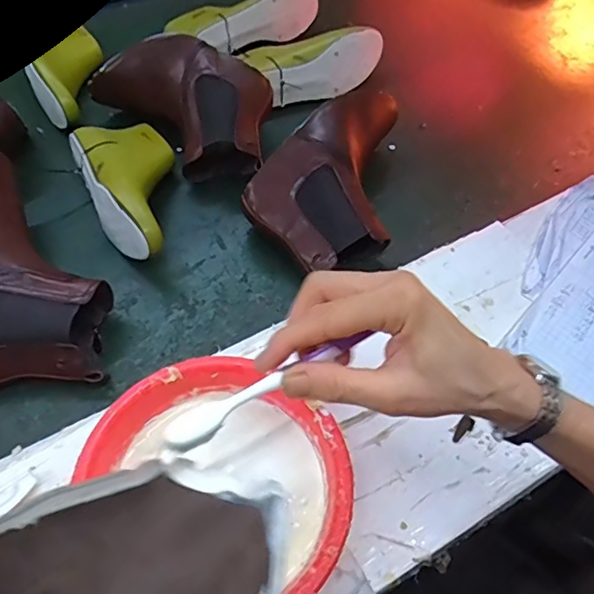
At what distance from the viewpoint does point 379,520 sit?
1.410 ft

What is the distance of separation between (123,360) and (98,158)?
257 millimetres

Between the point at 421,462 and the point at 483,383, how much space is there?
7.60 inches

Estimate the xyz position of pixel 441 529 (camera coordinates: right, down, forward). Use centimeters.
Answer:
(11.8, 18.9, 42.8)

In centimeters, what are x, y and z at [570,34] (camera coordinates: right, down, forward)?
(49.1, -47.1, 94.4)

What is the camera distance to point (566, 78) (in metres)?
0.857

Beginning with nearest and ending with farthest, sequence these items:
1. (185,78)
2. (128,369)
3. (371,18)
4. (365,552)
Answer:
(365,552) < (128,369) < (185,78) < (371,18)

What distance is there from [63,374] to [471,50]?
0.881 metres

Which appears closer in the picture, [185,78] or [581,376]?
[581,376]

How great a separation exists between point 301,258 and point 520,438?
31.6cm

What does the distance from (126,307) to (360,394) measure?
1.220ft

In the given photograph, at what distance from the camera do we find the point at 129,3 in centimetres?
97.0

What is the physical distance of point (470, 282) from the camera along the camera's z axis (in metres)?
0.563

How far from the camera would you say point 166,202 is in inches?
26.81

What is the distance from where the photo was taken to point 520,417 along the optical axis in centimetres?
29.8

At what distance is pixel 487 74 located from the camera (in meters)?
0.907

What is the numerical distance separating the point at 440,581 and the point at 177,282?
398 millimetres

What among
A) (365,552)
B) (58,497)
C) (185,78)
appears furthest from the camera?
(185,78)

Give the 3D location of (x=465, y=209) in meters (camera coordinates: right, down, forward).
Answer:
(0.216, -0.113, 0.675)

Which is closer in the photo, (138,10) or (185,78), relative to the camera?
(185,78)

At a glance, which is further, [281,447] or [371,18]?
[371,18]

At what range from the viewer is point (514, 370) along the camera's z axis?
30.7 centimetres

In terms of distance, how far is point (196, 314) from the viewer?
57.5cm
